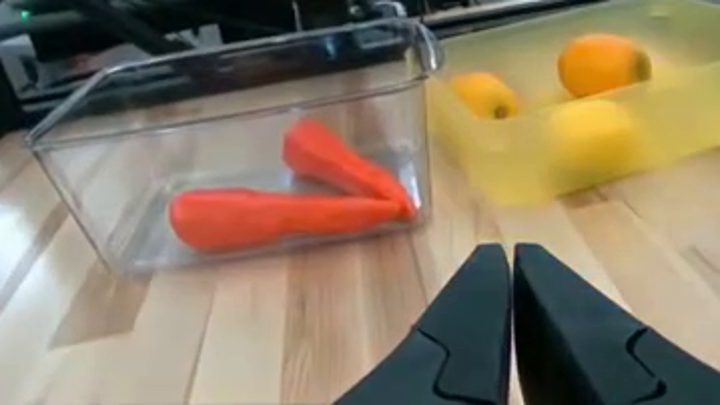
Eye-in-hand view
Straight-line distance, point (644,311) to point (572,237), in cm? Use a full sentence.
Answer:
The estimated distance from point (572,237) to point (644,311) is 7.1 centimetres.
Straight-line distance, point (173,13) to point (215,379), in cm? Use a full sentence.
Answer:
The estimated distance from point (215,379) to point (173,13) is 90.6 centimetres.
Straight-line distance, point (105,163) to point (277,353), in cm? Use a full sentence.
Answer:
The estimated distance from point (277,353) to point (105,163) is 16.1 centimetres.
More than 70 centimetres between the camera and point (105,163)?
Answer:
No
Which is closer to where the photo was taken from, point (173,13) or point (215,379)? Use a full sentence.
Answer:
Looking at point (173,13) and point (215,379), what sits nearer the lens is point (215,379).
